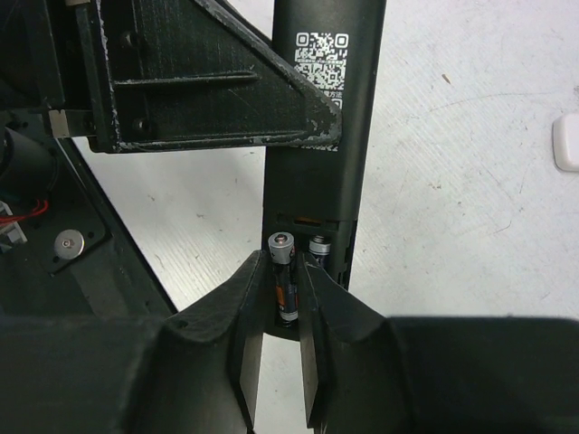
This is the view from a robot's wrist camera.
the battery near (282, 244) offset from gripper (L/R)	Right 0.1 centimeters.
